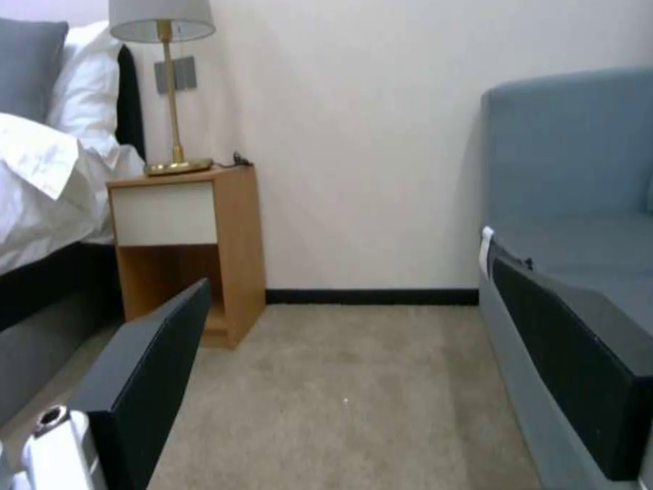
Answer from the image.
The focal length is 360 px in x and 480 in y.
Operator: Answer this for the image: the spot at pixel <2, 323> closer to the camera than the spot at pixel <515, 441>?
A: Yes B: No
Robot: B
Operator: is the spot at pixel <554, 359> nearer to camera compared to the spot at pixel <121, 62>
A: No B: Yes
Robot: B
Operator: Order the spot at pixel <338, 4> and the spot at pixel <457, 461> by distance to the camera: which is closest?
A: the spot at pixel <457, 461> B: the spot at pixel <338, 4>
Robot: A
